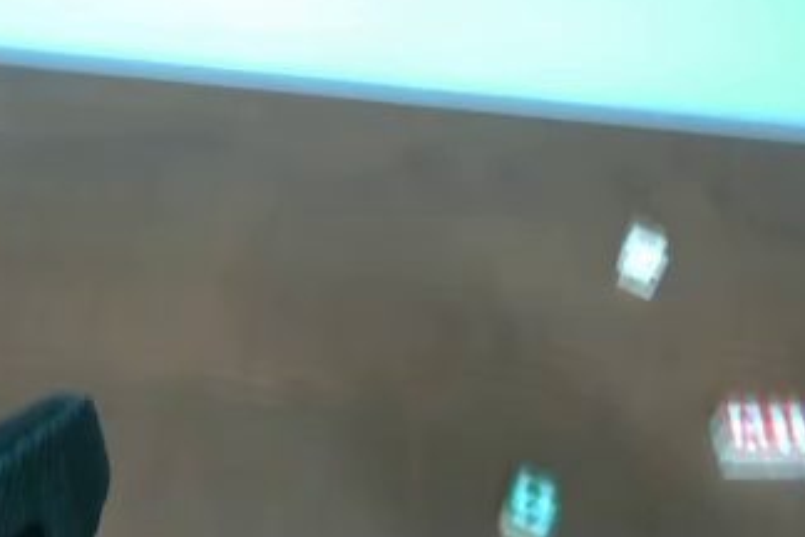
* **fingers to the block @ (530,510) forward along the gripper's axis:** 0.279 m
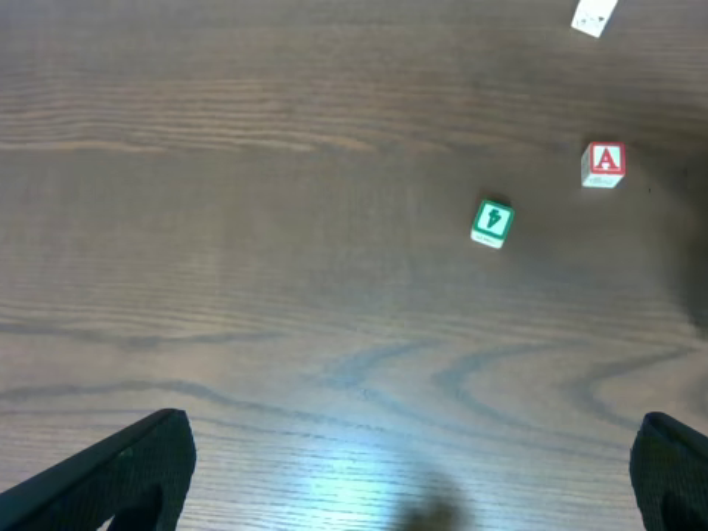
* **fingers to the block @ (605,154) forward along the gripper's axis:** 0.345 m
